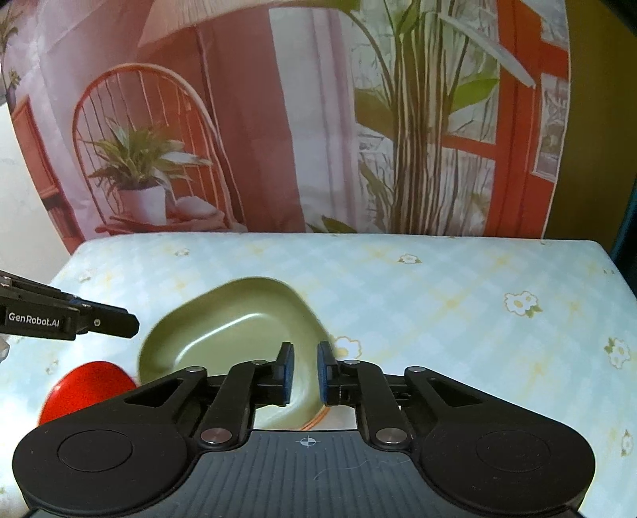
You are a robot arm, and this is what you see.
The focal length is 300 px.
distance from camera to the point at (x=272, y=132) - 15.3 in
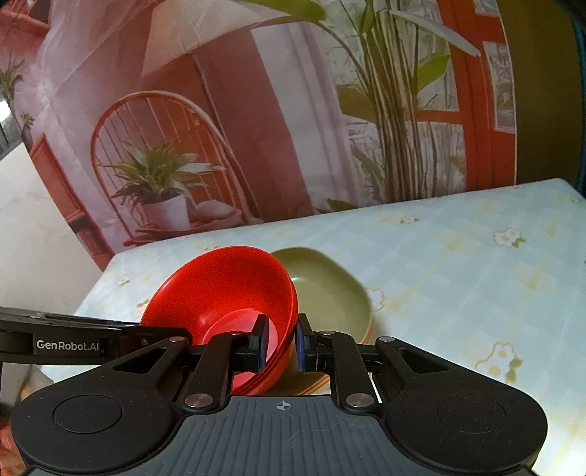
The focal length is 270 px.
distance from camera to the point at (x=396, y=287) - 10.3 in
